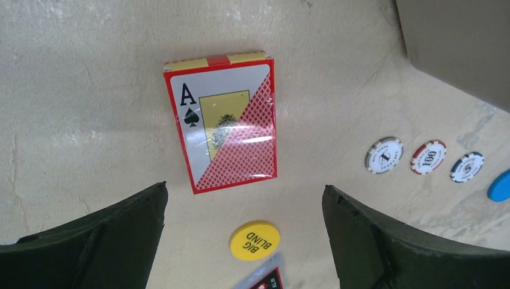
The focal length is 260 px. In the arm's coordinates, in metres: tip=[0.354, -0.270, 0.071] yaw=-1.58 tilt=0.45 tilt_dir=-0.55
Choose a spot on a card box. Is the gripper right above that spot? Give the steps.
Card box: pixel (224, 123)
Spot straight below the gripper: (233, 157)
Gap right in the picture ≈ -0.005 m
Gap up in the picture ≈ 0.026 m
Picture right, in the arm's axes = (cos(yaw), sin(yaw)) = (cos(-1.58), sin(-1.58)) = (-0.009, -1.000)
Picture up, in the arm's axes = (-sin(yaw), cos(yaw)) = (1.000, -0.009)
Move = gap right * picture right + gap up * picture up = -0.005 * (-0.009, -1.000) + 0.026 * (1.000, -0.009) = (0.026, 0.005) m
New position = tip + move = (0.354, -0.270) + (0.026, 0.005) = (0.380, -0.265) m
Distance to move = sqrt(0.026^2 + 0.005^2) = 0.026 m
Lined up (within 0.02 m)? 0.026 >= 0.02, so no
